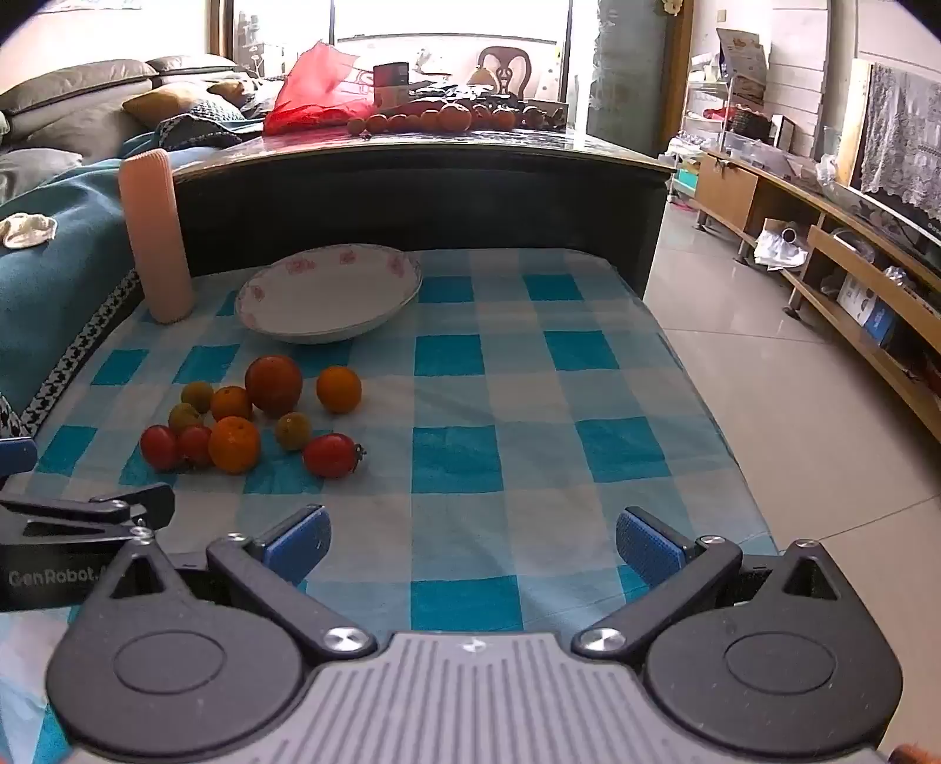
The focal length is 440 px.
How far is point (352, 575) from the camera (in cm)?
20.5
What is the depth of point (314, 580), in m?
0.200
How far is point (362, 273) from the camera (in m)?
0.422
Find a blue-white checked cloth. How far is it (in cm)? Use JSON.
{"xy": [530, 404], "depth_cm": 30.2}
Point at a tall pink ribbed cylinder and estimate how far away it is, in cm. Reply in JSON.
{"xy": [145, 178], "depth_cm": 27.3}
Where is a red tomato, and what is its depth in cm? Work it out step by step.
Position in the image: (331, 455)
Edges: (310, 442), (354, 471)
Apparent size = √((354 − 310)² + (471 − 442)²) = 53 px
True size ≈ 3.1 cm
Depth = focal length × true size ÷ apparent size = 440 × 3.1 ÷ 53 = 25.7 cm
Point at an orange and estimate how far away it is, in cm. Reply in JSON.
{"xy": [233, 441], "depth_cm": 23.3}
